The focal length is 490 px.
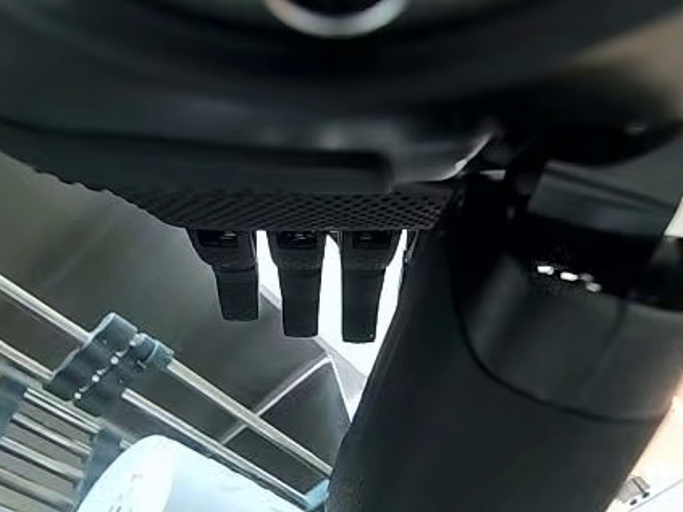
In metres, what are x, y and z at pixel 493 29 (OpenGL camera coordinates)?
(0.015, 0.022, -0.051)

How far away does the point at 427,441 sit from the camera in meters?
0.066

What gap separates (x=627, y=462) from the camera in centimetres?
6.3

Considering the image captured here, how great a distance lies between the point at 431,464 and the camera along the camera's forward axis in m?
0.067

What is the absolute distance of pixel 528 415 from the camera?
5.9 cm

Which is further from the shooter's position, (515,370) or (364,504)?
(364,504)

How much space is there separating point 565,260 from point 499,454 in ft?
0.087

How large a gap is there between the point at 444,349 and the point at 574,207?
0.074ft

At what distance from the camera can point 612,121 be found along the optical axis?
5.5 cm

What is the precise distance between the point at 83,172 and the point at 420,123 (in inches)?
1.66

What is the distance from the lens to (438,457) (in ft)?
0.216

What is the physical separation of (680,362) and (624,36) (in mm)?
37

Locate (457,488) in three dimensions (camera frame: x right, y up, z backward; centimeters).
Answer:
(1.6, -3.3, -6.6)

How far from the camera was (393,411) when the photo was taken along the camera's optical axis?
7.1cm

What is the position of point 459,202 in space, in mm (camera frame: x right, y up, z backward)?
(16, 7, -66)

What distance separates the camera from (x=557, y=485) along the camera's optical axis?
62 mm

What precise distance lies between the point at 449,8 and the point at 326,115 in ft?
0.050

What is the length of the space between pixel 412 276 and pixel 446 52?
3.1 cm

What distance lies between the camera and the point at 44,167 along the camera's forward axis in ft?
0.206

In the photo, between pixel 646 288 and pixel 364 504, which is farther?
pixel 364 504
